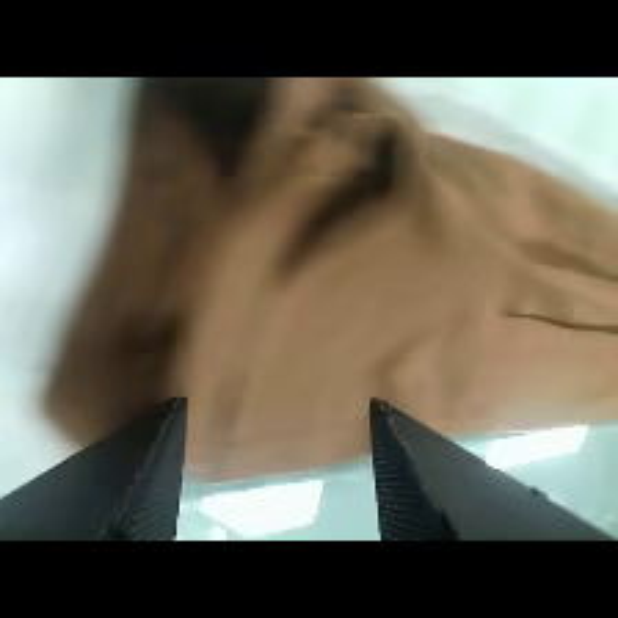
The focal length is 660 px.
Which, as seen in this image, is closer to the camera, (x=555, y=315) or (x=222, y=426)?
(x=222, y=426)

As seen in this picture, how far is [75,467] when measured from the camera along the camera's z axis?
0.275 ft

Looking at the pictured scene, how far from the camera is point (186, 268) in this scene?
276 mm

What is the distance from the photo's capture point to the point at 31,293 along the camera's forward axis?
0.24 metres

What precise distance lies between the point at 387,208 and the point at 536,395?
0.781ft

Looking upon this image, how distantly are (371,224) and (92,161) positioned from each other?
14.9 centimetres

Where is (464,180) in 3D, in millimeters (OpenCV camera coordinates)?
(99, -78, 372)

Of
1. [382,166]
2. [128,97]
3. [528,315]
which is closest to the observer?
[128,97]

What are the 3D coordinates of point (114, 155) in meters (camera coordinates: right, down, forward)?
(-0.064, -0.060, 0.244)

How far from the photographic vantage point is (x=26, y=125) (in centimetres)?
22.2

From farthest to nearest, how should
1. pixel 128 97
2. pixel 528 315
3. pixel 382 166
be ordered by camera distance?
pixel 528 315 → pixel 382 166 → pixel 128 97

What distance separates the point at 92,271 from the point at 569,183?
13.00 inches

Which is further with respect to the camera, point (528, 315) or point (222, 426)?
point (528, 315)

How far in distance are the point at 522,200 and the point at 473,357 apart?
0.340 ft

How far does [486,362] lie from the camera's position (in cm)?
44.2

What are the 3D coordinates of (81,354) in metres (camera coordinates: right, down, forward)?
(-0.081, 0.014, 0.258)

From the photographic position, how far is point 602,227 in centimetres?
48.5

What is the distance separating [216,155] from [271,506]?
0.19m

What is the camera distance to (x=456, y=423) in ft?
1.45

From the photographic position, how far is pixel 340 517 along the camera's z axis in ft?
1.29

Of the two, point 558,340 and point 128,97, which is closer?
point 128,97

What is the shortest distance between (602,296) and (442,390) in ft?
0.62

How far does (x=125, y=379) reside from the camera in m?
0.27
